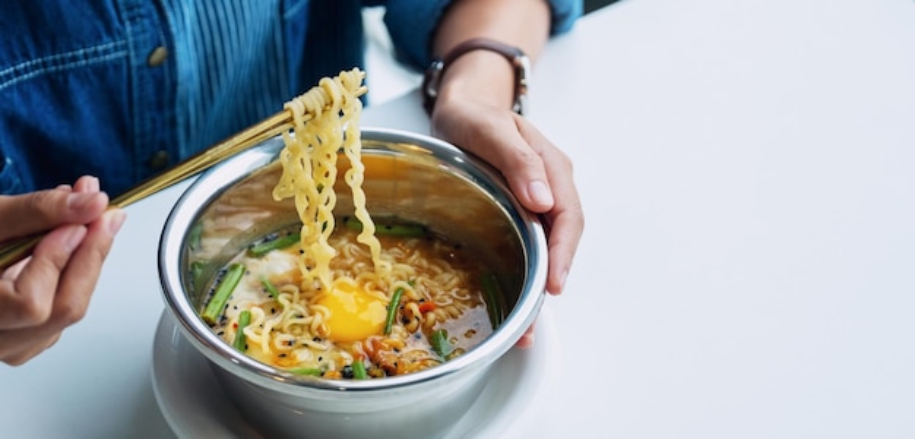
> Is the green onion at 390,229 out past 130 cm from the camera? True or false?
false
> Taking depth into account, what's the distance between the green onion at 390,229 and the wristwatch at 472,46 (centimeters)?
I get 14.1 cm.
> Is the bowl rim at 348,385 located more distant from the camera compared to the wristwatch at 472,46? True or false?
false
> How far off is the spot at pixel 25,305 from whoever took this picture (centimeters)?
Roughly 54.8 cm from the viewpoint.
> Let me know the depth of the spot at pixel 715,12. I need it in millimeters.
It's about 926 mm away.
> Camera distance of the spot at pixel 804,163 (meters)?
It's about 0.796 m away.
